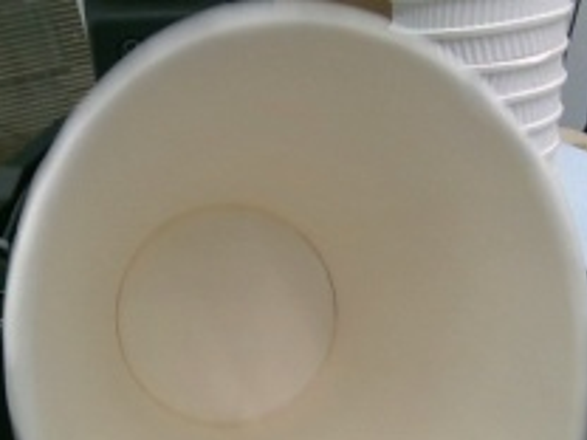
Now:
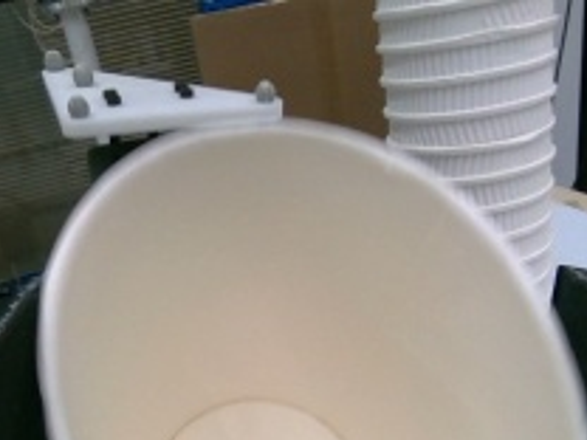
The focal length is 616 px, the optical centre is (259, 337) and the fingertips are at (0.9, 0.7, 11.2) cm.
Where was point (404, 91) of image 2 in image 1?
[411, 6]
